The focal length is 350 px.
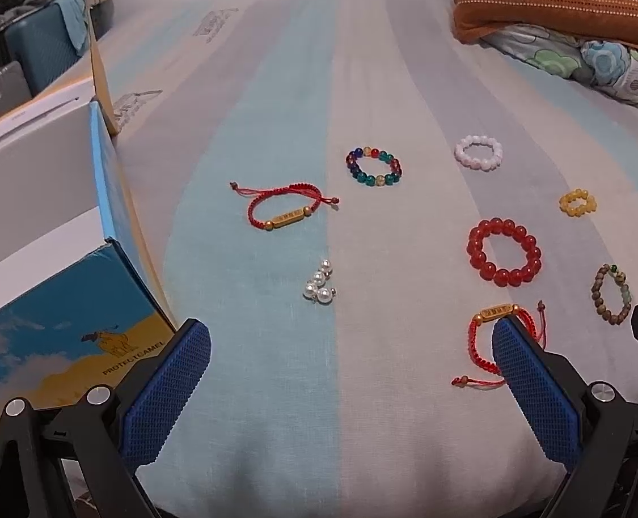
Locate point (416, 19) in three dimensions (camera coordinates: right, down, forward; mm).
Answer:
(277, -704, 824)

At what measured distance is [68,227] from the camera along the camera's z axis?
32.3 cm

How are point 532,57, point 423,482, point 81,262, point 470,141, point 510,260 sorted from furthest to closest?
point 532,57 → point 470,141 → point 510,260 → point 423,482 → point 81,262

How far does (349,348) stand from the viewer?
0.242 metres

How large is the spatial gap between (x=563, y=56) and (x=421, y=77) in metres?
0.471

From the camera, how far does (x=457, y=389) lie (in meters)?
0.216

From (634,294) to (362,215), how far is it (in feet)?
0.969

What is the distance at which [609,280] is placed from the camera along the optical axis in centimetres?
25.5

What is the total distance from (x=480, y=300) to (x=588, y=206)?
0.212 metres

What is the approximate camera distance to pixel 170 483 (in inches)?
7.21

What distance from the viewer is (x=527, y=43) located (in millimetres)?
653

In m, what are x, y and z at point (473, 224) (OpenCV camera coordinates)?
(0.147, -0.032, 0.309)

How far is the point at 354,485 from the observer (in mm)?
183

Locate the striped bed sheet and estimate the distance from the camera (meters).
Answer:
(387, 81), 0.546 meters

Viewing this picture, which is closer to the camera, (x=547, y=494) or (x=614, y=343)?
(x=547, y=494)

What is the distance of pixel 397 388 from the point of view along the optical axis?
222 mm

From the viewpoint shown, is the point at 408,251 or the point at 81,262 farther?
the point at 408,251

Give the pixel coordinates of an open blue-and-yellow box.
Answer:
(35, 337)

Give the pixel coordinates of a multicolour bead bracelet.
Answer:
(374, 167)

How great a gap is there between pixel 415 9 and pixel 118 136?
965 millimetres
